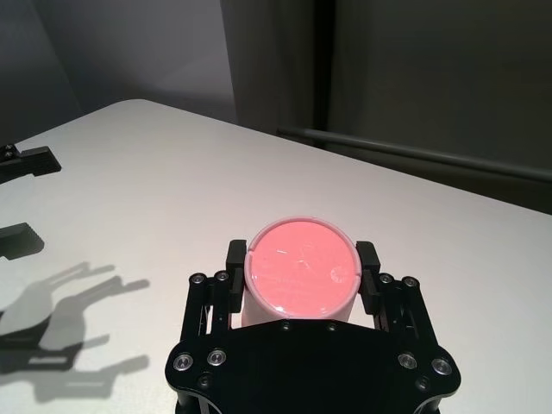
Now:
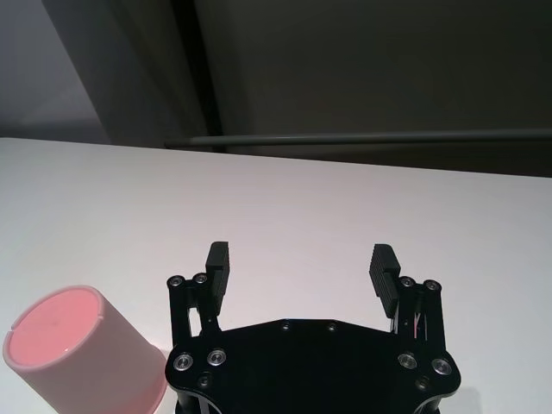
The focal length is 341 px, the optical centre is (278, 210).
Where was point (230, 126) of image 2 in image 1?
[338, 122]
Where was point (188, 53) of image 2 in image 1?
[317, 43]
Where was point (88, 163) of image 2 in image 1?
[223, 140]
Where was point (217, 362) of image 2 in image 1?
on the gripper
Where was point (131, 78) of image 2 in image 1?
[267, 61]
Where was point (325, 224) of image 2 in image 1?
[481, 269]
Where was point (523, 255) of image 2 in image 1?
out of view
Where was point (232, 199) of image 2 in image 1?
[374, 214]
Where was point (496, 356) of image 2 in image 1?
out of view
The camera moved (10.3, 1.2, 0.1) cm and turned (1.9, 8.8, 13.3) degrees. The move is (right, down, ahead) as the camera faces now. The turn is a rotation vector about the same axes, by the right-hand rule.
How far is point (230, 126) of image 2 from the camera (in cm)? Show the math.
In image 1: (338, 122)
Lens distortion: small
Corrected for the turn = (338, 122) rotated by (-1.9, -8.8, -13.3) degrees = (265, 130)
Shift in x = 265 − 230 = 35 px
Pixels from centre = 265 − 278 = -13 px
Depth = (focal length × move right − pixels from centre × move ahead) ÷ shift = (341 × 10.3 − (-13) × 0.1) ÷ 35 = (3512.3 − (-1.3)) ÷ 35 = 3513.6 ÷ 35 = 100.4 cm
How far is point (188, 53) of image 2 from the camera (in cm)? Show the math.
In image 1: (317, 43)
Lens distortion: small
Corrected for the turn = (317, 43) rotated by (-1.9, -8.8, -13.3) degrees = (227, 58)
Shift in x = 227 − 188 = 39 px
Pixels from centre = 227 − 278 = -51 px
Depth = (focal length × move right − pixels from centre × move ahead) ÷ shift = (341 × 10.3 − (-51) × 0.1) ÷ 39 = (3512.3 − (-5.1)) ÷ 39 = 3517.4 ÷ 39 = 90.2 cm
